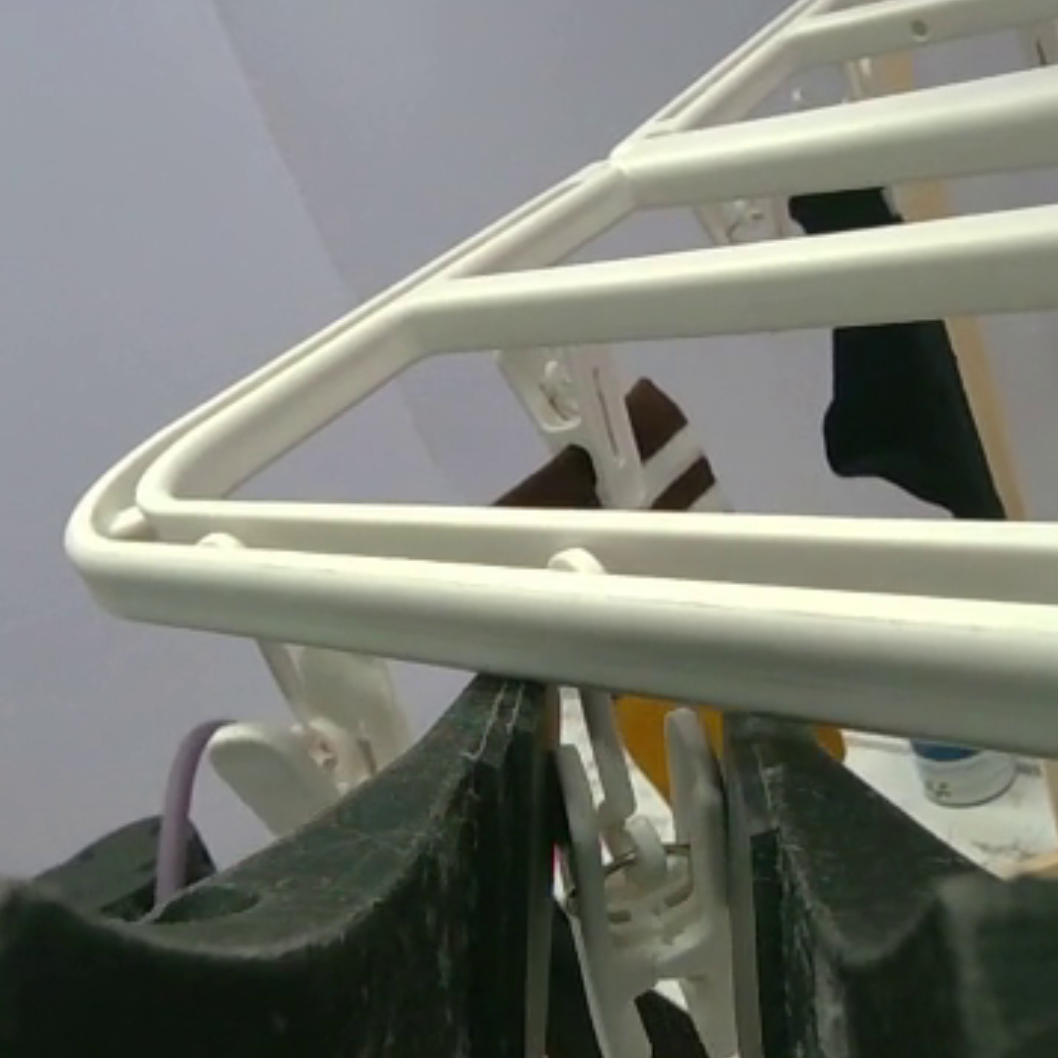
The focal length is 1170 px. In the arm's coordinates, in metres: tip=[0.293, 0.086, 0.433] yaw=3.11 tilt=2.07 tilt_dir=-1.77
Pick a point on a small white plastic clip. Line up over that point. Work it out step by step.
Small white plastic clip: at (647, 899)
Spot straight below the gripper: (639, 682)
Offset right in the image ≈ -0.008 m
Offset up in the image ≈ -0.007 m
Image right, in the arm's axes = (cos(yaw), sin(yaw)) = (cos(3.11), sin(3.11)) = (-1.000, 0.032)
Image up, in the arm's axes = (-sin(yaw), cos(yaw)) = (-0.032, -1.000)
Move = offset right × image right + offset up × image up = -0.008 × (-1.000, 0.032) + (-0.007) × (-0.032, -1.000) = (0.008, 0.007) m
Goal = tip + move = (0.293, 0.086) + (0.008, 0.007) = (0.301, 0.093) m
Distance to move = √(0.008² + 0.007²) = 0.011 m
Lined up to begin with (within 0.02 m)? 0.011 < 0.02, so yes
